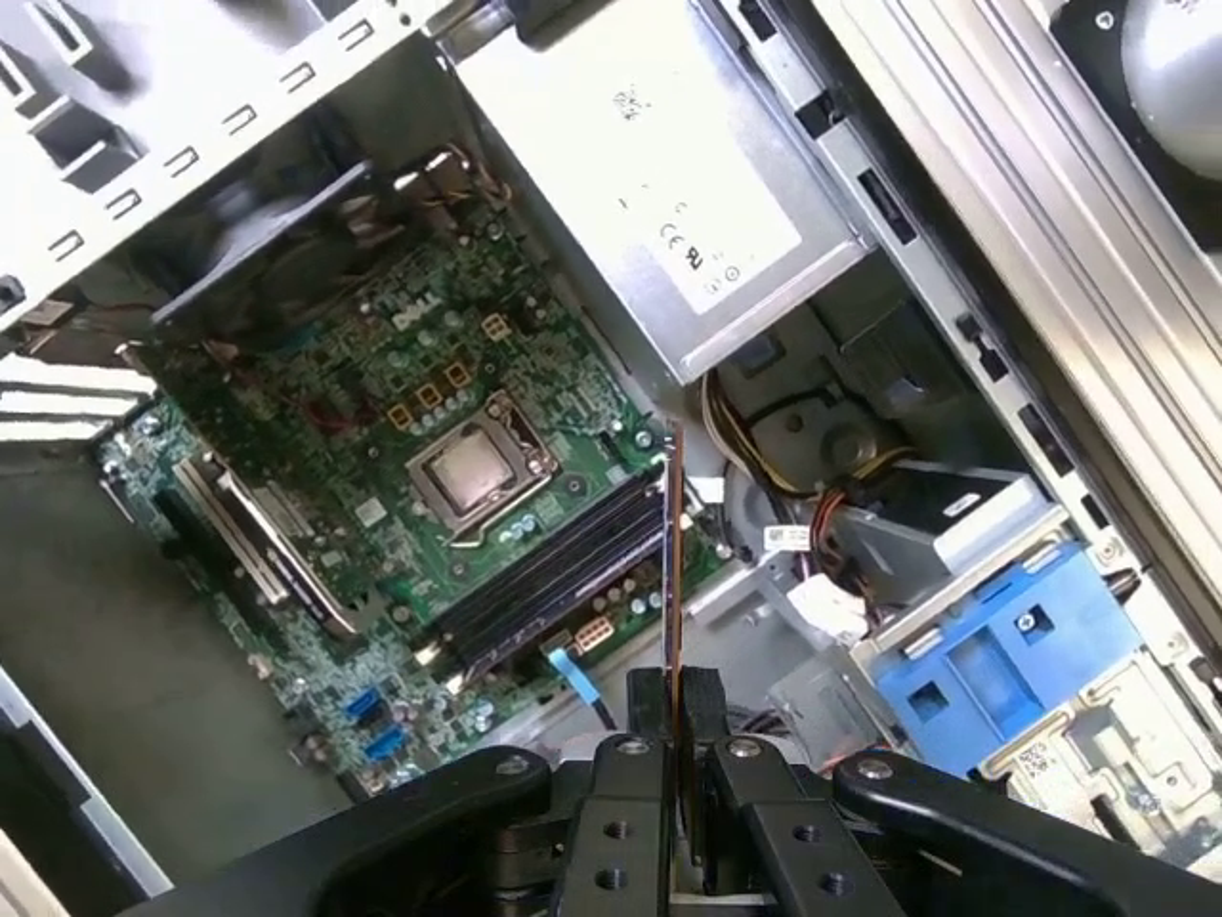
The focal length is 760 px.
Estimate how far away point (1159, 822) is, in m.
0.261
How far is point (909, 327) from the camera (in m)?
0.251
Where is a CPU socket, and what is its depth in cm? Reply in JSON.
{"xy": [489, 463], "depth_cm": 39.0}
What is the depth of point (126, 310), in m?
0.277
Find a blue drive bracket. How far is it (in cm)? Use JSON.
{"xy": [1041, 629], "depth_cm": 25.1}
